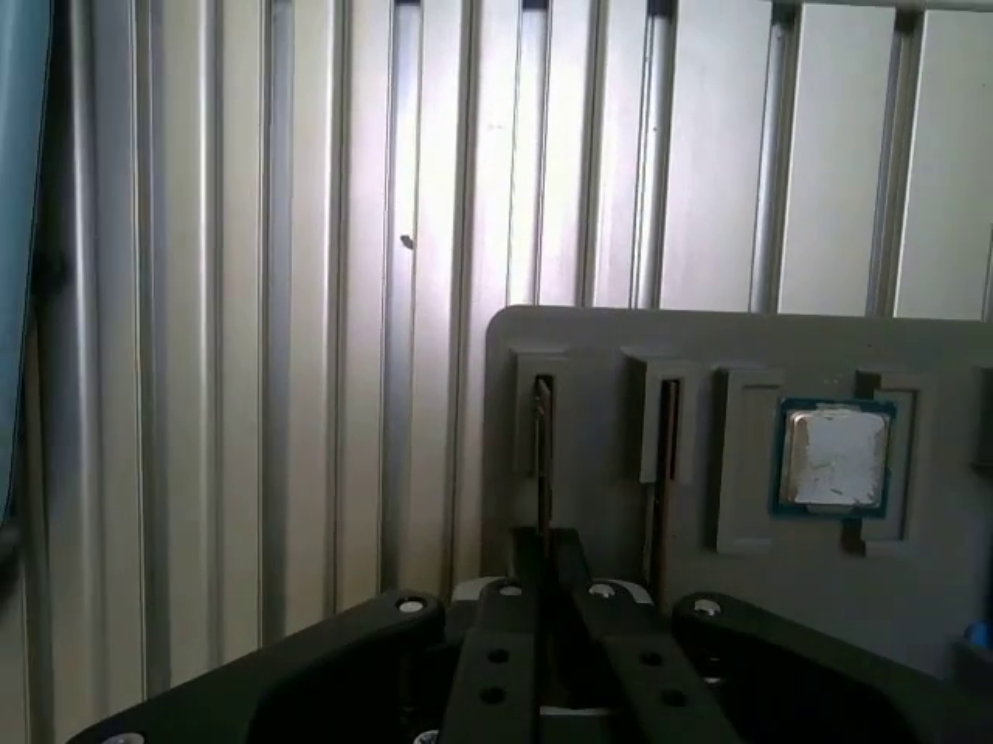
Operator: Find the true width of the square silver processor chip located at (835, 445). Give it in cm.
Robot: around 3.3 cm
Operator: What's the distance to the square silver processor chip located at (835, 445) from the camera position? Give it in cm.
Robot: around 18.5 cm
